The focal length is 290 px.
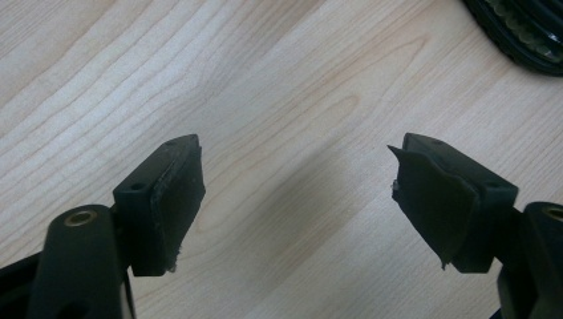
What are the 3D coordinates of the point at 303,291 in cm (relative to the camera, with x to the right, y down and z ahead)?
(1.1, 6.5, 14.2)

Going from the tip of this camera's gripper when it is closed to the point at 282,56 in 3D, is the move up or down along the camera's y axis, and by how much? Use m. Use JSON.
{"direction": "up", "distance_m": 0.048}

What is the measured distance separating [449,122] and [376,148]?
0.134 feet

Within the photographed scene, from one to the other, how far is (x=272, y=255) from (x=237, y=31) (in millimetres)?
115

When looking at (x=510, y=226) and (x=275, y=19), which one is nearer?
(x=510, y=226)

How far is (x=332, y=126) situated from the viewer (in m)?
0.147

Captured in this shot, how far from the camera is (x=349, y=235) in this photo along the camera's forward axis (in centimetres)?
14.4

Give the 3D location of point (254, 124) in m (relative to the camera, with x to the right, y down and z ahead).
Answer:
(-0.014, -0.018, 0.146)

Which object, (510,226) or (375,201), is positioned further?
(375,201)

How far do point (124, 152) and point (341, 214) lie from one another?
0.372 feet

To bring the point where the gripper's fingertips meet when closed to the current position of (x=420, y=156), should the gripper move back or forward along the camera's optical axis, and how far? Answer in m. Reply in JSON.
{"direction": "back", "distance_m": 0.019}

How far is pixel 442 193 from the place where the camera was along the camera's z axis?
0.260 feet

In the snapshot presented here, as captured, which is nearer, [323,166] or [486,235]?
[486,235]

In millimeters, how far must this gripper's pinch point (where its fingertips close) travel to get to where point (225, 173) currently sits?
50

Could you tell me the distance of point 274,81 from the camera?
0.147 m

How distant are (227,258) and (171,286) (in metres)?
0.030

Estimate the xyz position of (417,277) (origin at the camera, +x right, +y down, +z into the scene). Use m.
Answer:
(0.068, 0.059, 0.143)

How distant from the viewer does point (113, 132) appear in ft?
0.472

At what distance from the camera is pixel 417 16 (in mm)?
151

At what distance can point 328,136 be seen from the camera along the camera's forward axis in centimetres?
14.7

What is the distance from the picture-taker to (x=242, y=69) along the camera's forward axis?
14.7 centimetres

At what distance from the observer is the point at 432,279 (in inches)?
5.64

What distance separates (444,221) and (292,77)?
0.098m

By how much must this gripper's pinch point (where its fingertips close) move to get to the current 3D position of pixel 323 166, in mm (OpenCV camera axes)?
(16, 8, 38)
